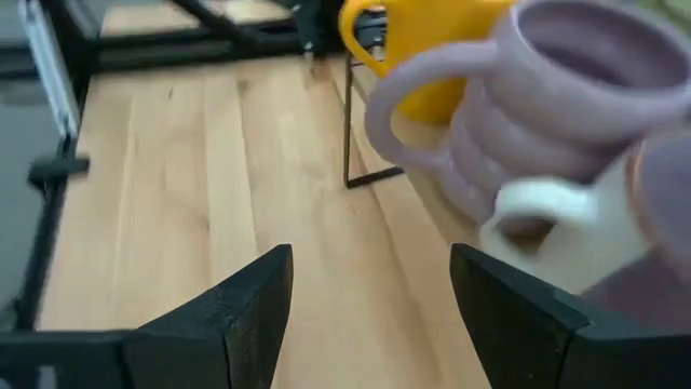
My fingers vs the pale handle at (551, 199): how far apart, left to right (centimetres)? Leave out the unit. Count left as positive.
-6.4
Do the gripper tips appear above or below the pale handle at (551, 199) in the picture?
Below
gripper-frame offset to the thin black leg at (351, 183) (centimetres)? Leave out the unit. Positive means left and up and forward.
(0.1, -7.1, 28.8)
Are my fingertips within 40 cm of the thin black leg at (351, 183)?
Yes
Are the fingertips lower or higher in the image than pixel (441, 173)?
Lower
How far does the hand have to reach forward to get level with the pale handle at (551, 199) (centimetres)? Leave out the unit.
2.1
